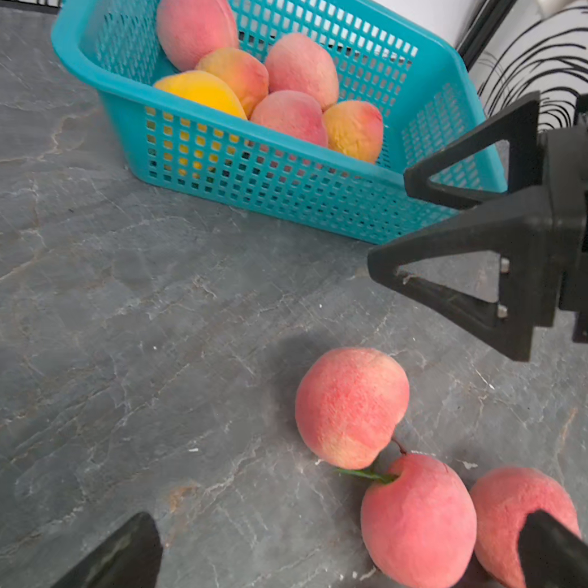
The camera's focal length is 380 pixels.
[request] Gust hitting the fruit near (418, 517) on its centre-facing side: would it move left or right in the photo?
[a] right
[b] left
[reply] [a]
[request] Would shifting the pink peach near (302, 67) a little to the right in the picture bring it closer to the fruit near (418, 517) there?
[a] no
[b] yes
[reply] [b]
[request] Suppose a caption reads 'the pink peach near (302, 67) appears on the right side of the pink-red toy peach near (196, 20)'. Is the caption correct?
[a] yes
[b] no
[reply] [a]
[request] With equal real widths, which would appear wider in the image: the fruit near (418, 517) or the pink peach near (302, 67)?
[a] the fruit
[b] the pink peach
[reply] [a]
